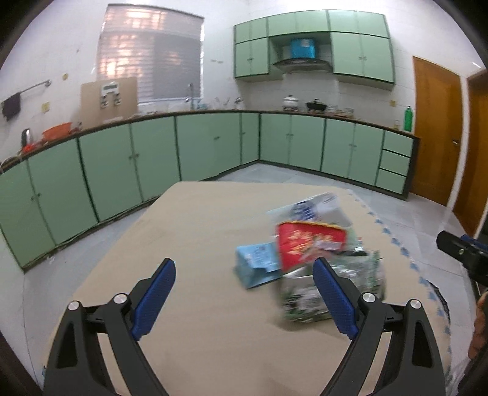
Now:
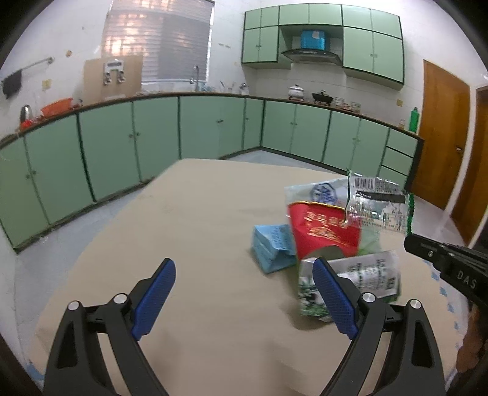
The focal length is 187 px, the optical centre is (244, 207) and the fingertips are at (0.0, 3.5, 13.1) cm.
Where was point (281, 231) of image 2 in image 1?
[262, 250]
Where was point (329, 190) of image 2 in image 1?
[308, 207]
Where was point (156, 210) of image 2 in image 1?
[152, 234]
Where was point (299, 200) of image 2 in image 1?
[282, 221]
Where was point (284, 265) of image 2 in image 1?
[264, 281]
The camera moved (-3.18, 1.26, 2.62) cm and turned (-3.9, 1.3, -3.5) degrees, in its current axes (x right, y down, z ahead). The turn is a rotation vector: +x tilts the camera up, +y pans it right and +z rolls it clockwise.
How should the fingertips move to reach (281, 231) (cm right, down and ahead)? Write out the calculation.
Same point in image 1: (262, 250)
Lens distortion: small
Corrected for the turn = (262, 250) rotated by (3.9, -1.3, 3.5) degrees = (255, 238)
Shift in x = 255 - 281 = -26 px
Pixels from centre = 255 - 244 = 11 px
Depth = (focal length * move right - pixels from centre * move ahead) / shift = (187 * (-3.18) - 11 * 2.62) / (-26) = (-594.66 - 28.82) / (-26) = -623.48 / (-26) = 24.0 cm
Right of the camera = (x - centre x) * depth / focal length = (281 - 244) * 24.0 / 187 = 4.7 cm
Down from the camera = (y - centre y) * depth / focal length = (231 - 207) * 24.0 / 187 = 3.1 cm
From the fingertips = (right, down, depth) - fingertips = (4.7, 3.1, 24.0) - (0.0, 3.5, 13.1) = (4.7, -0.4, 10.9) cm
Between the fingers? no
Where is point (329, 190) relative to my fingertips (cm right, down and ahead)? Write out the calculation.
Same point in image 1: (308, 207)
Lens distortion: too large to triangulate
Estimated depth: about 23.5 cm
Right of the camera: about 11.5 cm
Down from the camera: about -2.3 cm
From the fingertips = (right, down, depth) - fingertips = (11.5, -2.3, 23.5) - (0.0, 3.5, 13.1) = (11.5, -5.8, 10.4) cm
Between the fingers? no
